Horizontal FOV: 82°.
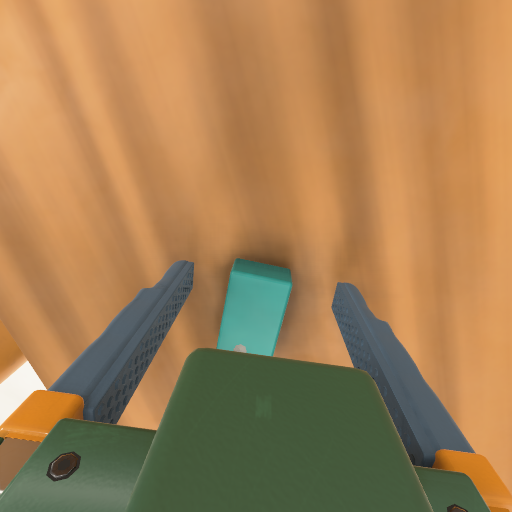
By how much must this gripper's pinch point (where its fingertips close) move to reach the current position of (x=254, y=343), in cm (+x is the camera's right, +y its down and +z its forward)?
(-0.5, 3.5, 0.7)

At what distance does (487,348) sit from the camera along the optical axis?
19.2cm

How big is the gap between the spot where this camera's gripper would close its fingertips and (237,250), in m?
0.028

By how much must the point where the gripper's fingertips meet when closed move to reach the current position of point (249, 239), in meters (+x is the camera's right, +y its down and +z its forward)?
(-0.008, -0.026, 0.008)

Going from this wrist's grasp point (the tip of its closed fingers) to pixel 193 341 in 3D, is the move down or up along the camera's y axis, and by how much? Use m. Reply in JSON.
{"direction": "down", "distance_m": 0.043}

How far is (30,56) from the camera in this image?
14.9 cm

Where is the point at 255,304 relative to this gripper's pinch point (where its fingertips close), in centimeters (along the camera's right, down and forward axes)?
(-0.5, 1.1, -0.2)

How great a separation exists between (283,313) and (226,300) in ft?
0.109

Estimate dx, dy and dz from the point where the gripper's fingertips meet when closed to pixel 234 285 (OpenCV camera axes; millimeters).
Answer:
(-16, 0, -6)

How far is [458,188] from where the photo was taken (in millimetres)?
159

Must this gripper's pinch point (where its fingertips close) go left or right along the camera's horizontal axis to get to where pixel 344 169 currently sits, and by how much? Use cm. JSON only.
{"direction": "right", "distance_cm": 4.3}

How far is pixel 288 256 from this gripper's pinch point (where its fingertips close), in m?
0.024

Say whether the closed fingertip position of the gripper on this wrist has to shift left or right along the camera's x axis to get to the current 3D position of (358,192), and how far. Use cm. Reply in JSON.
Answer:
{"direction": "right", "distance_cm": 5.2}

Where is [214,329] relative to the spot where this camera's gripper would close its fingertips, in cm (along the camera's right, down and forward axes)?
(-3.3, 3.3, 3.1)

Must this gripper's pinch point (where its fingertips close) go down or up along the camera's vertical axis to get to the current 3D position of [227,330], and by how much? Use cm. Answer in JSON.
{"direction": "down", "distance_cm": 2.7}

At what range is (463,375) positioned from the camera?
20.0 cm

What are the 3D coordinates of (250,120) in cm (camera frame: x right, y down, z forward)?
(-0.3, -7.1, 15.3)

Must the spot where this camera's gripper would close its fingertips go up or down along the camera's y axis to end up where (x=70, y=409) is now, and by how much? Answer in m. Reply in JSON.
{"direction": "down", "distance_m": 0.019}

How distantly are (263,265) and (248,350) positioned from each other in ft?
0.170

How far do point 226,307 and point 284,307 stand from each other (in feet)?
0.108
